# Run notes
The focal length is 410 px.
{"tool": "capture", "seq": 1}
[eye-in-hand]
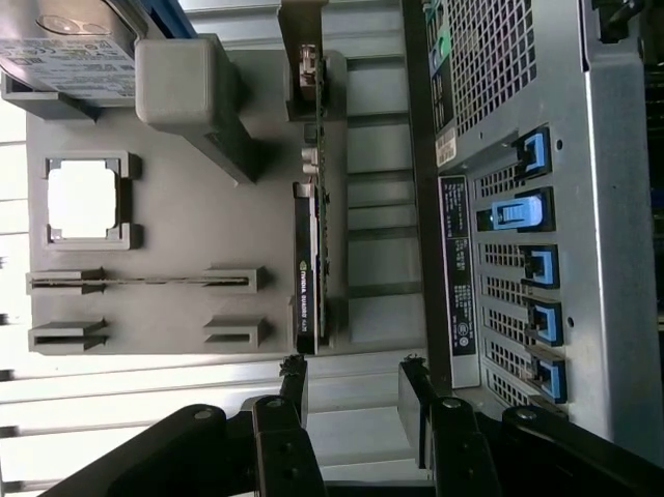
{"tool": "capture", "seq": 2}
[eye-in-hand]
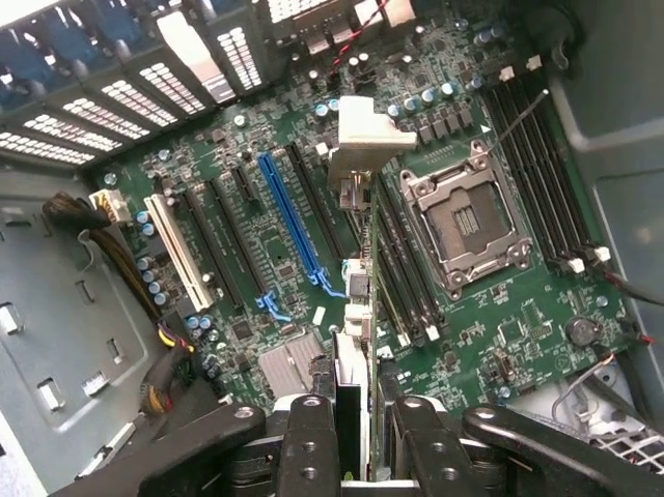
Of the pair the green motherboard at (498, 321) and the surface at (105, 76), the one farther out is the green motherboard at (498, 321).
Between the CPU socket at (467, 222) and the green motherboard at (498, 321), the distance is 79 mm.
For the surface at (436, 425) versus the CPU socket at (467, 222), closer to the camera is the surface at (436, 425).
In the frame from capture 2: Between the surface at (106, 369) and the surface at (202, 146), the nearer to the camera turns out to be the surface at (106, 369).
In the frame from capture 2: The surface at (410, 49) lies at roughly 286 mm from the camera.
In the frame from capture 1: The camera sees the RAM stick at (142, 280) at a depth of 255 mm.
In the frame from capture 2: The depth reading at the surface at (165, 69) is 200 mm.
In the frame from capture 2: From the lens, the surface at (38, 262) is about 208 mm away.
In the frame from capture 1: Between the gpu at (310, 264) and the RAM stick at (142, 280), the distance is 118 mm.
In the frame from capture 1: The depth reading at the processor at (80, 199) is 262 mm.
